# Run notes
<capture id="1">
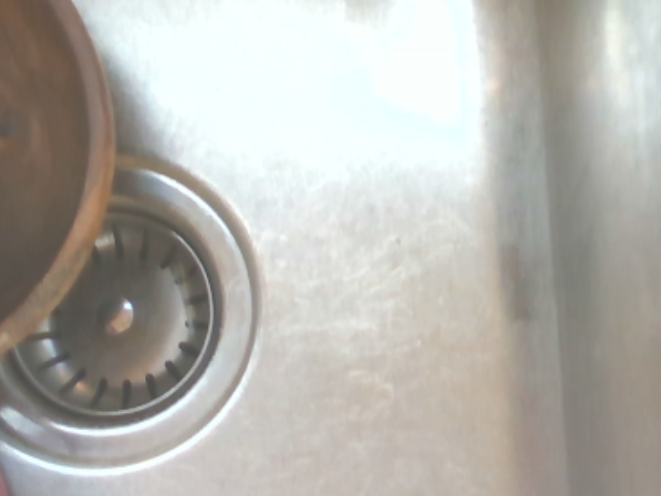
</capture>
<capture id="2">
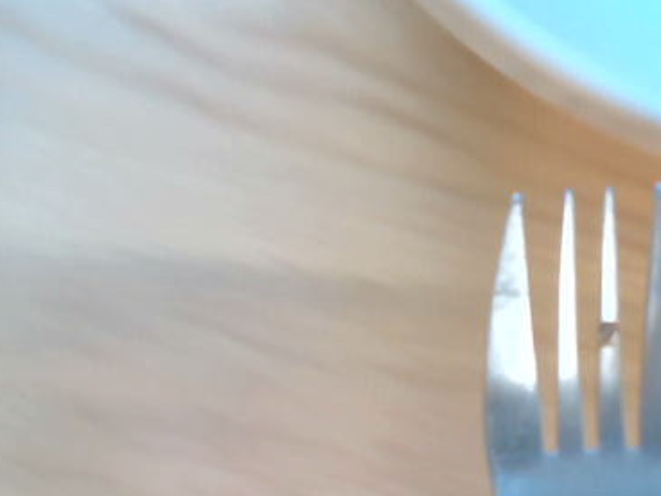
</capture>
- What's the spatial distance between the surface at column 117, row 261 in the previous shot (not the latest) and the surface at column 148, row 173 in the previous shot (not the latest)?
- 37 mm
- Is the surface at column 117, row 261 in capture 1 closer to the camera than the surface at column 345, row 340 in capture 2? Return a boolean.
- False
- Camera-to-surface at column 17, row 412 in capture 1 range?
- 431 mm
